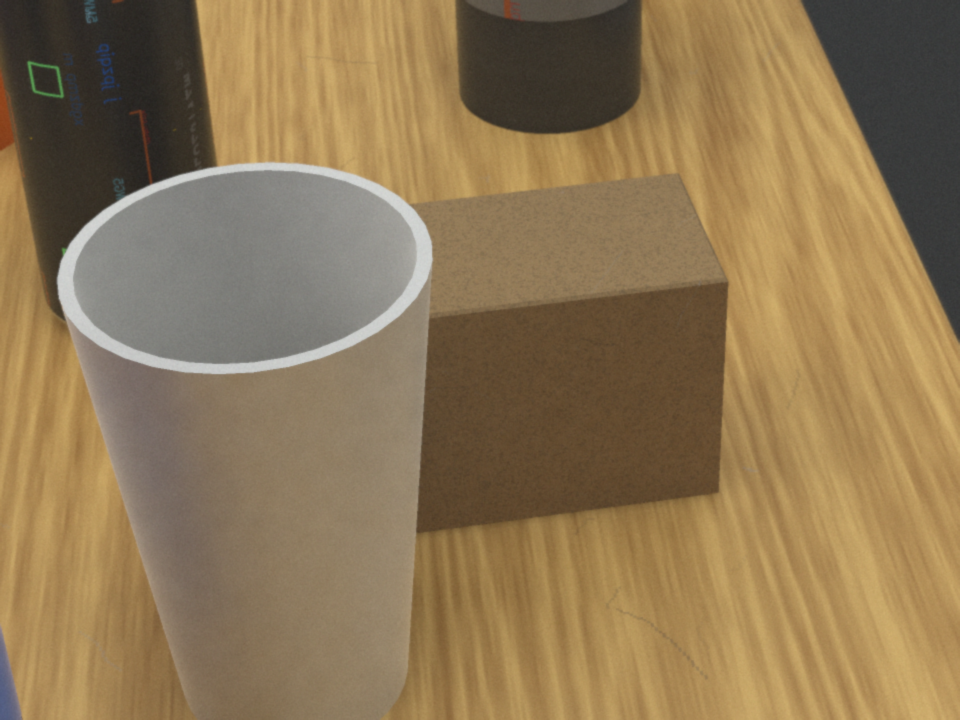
depth of the spot at pixel x=597, y=519
A: 34.9 centimeters
B: 51.3 centimeters
B
Report the depth value at the spot at pixel x=75, y=697.
A: 47.1 centimeters
B: 88.8 centimeters
C: 24.9 centimeters
A
Depth reading at the cup @ x=267, y=448?
A: 39.2 centimeters
B: 68.7 centimeters
A
Determine whether the spot at pixel x=4, y=138 or the spot at pixel x=198, y=674 is closer to the camera.
A: the spot at pixel x=4, y=138
B: the spot at pixel x=198, y=674
B
